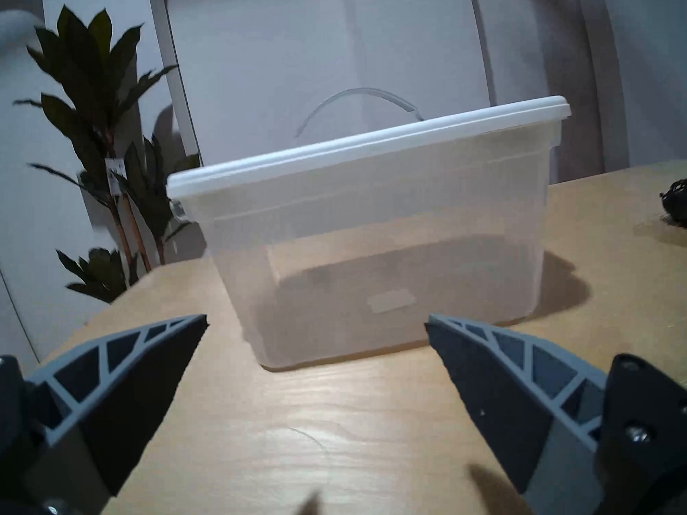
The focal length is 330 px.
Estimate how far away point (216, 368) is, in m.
0.283
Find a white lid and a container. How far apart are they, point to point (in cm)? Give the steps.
White lid: pixel (260, 167), depth ≈ 19.7 cm
Container: pixel (339, 240), depth ≈ 22.5 cm
Gap across the image ≈ 6.6 cm
Depth gap = 22.5 - 19.7 = 2.8 cm
Total distance = √(gap across the image² + depth gap²) = √(6.6² + 2.8²) = 7.2 cm
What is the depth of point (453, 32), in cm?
129.6
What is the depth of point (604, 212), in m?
0.421
